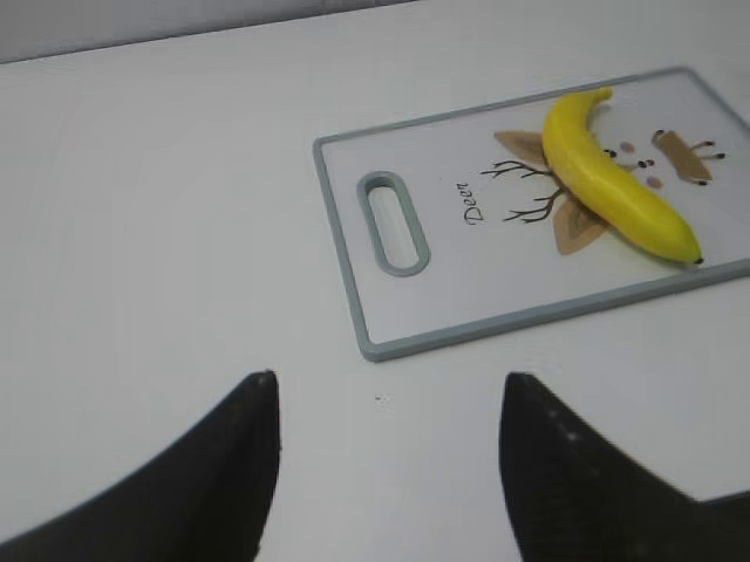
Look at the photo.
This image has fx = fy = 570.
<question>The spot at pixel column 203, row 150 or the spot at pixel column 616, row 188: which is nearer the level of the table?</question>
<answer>the spot at pixel column 203, row 150</answer>
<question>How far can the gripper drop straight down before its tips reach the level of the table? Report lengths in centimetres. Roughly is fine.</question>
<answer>23 cm</answer>
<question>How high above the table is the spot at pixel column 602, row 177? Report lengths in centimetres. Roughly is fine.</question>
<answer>4 cm</answer>
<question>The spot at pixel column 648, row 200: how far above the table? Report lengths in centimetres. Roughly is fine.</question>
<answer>4 cm</answer>
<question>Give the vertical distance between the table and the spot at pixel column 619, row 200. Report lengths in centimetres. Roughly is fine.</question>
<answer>4 cm</answer>
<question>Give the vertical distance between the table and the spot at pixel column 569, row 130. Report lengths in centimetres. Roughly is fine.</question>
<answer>4 cm</answer>
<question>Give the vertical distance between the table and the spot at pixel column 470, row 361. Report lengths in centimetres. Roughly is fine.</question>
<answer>0 cm</answer>
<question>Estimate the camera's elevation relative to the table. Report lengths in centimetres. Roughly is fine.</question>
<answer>35 cm</answer>
